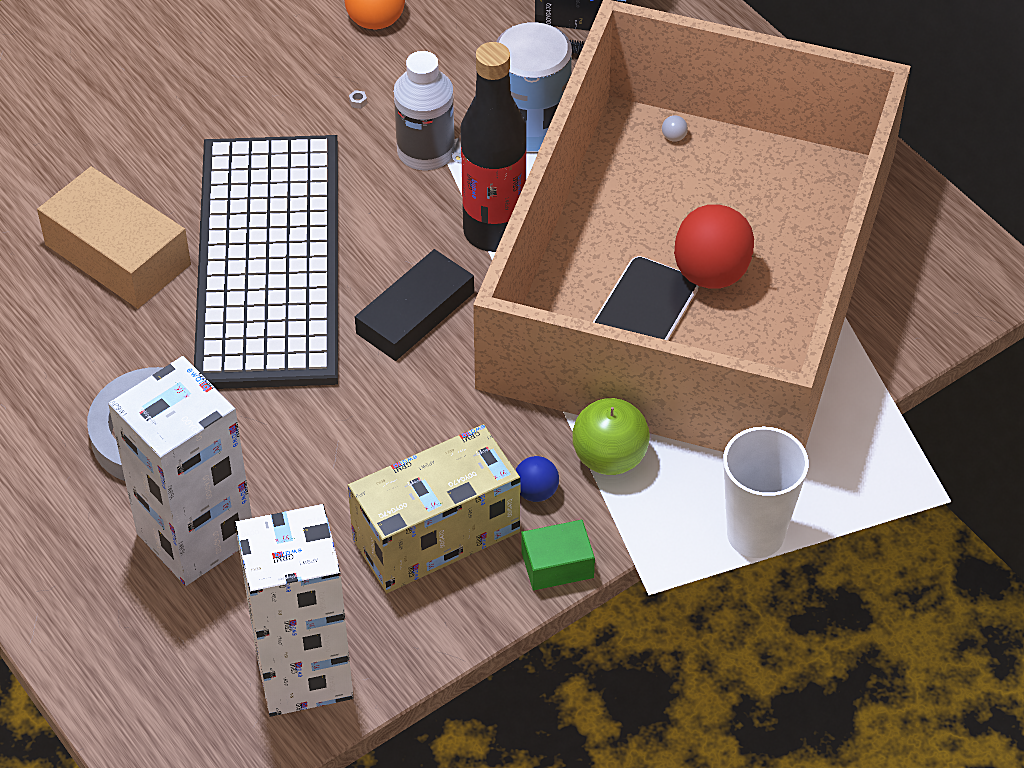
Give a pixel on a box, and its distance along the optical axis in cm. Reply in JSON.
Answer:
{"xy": [435, 508], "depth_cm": 201.5}

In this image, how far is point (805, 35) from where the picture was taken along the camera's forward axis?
2751 millimetres

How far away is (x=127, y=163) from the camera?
2.366 m

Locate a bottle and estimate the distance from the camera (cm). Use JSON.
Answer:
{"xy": [424, 114], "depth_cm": 229.7}

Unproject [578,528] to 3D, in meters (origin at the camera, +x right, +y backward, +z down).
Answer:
(0.057, -2.064, 0.123)

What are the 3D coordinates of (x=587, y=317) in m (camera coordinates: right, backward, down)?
(0.070, -2.242, -0.061)

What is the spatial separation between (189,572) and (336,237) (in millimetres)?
394

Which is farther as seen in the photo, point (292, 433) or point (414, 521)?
point (292, 433)

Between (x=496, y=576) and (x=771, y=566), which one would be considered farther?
(x=771, y=566)

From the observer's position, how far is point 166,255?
224.4 cm

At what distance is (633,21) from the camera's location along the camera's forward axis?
7.632 feet

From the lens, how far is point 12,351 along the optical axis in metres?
2.223

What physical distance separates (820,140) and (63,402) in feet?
2.534

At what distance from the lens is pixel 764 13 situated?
9.188ft

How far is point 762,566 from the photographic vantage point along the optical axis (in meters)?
2.948

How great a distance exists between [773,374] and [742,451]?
0.071m

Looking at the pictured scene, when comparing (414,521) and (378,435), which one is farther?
(378,435)

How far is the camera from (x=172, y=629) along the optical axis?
2.041 metres

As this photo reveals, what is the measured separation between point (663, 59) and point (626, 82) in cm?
5.5
